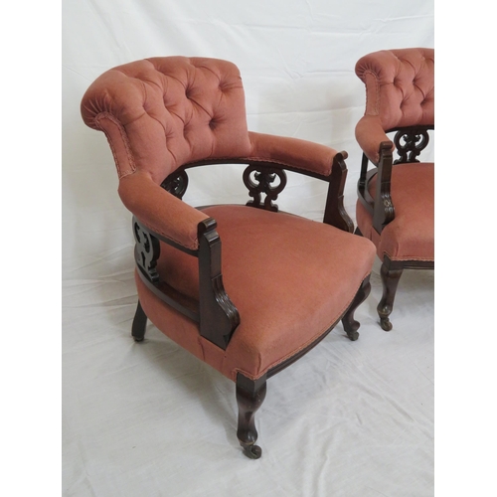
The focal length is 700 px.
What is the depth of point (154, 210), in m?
1.432
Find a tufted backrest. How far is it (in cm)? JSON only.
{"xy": [169, 112], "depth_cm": 168.2}
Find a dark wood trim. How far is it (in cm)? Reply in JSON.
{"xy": [214, 289], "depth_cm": 141.8}
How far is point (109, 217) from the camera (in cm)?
217.4
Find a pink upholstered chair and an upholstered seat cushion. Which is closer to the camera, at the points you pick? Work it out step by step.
Pink upholstered chair: pixel (257, 239), depth: about 164.4 cm
Upholstered seat cushion: pixel (265, 286), depth: about 149.0 cm
Depths: 149.0 < 164.4
Answer: upholstered seat cushion
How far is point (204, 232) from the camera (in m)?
1.362
